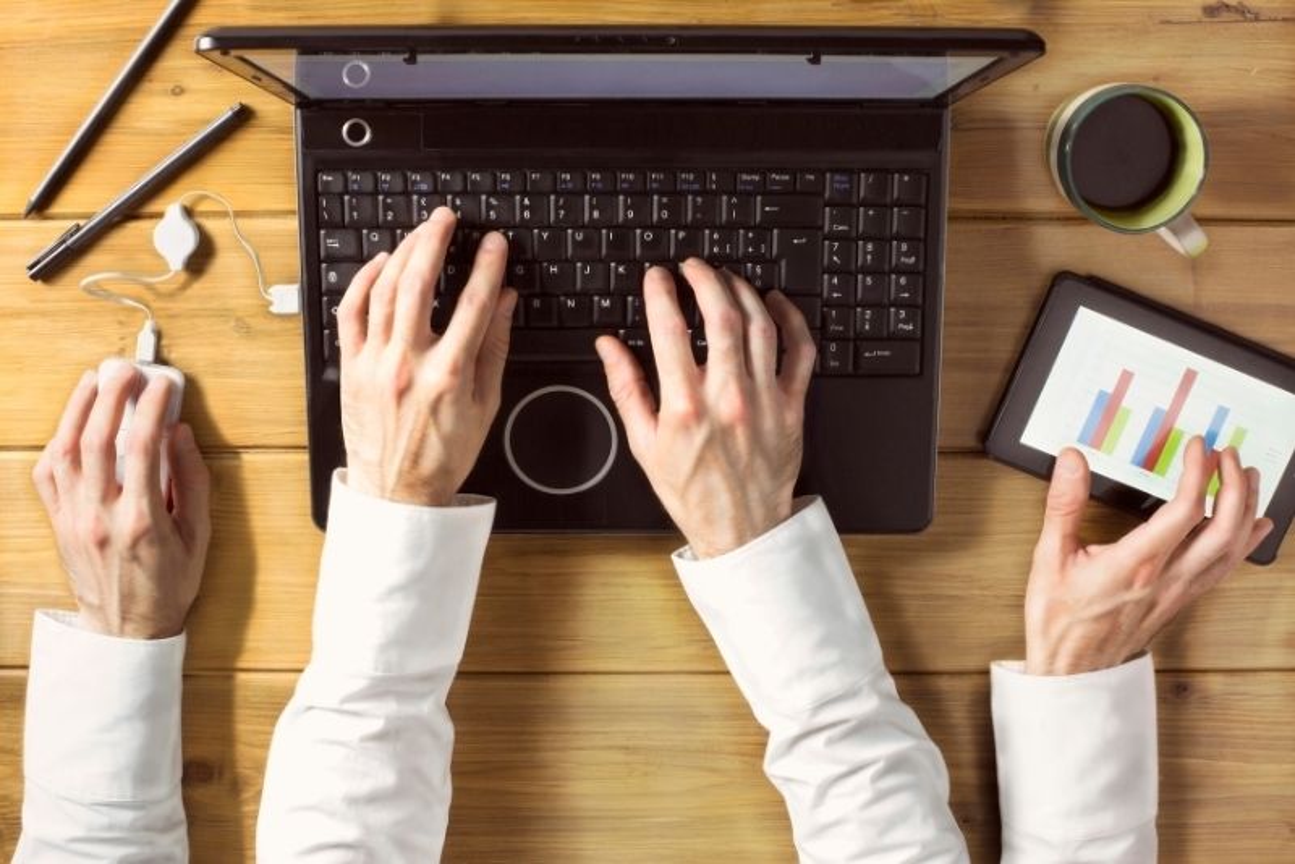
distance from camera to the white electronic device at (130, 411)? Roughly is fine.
842 millimeters
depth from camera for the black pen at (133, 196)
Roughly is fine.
834 millimeters
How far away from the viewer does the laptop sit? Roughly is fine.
792 millimeters
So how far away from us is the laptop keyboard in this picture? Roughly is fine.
793 millimeters
